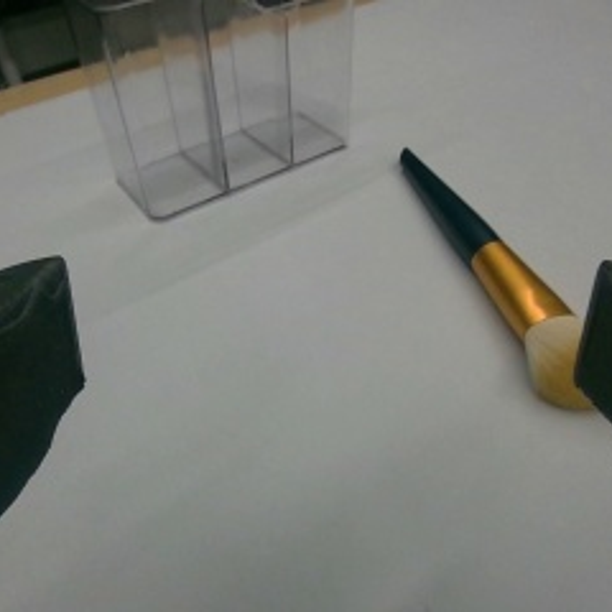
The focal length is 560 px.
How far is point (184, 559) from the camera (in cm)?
16.0
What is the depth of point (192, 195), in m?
0.29
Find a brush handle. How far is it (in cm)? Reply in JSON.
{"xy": [467, 235], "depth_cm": 24.4}
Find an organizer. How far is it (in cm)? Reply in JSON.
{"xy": [220, 72], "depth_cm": 25.3}
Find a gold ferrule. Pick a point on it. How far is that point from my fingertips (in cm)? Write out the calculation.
Where the fingertips would meet: pixel (340, 316), depth ≈ 11.2 cm
Gold ferrule: pixel (529, 302), depth ≈ 21.1 cm
Forward = object depth - fingertip depth = 21.1 - 11.2 = 9.9 cm
Right of the fingertips ≈ 8.1 cm
Down from the fingertips ≈ -0.4 cm
Distance = √(forward² + right² + down²) = √(9.9² + 8.1² + (-0.4)²) = 12.8 cm
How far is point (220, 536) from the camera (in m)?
0.16
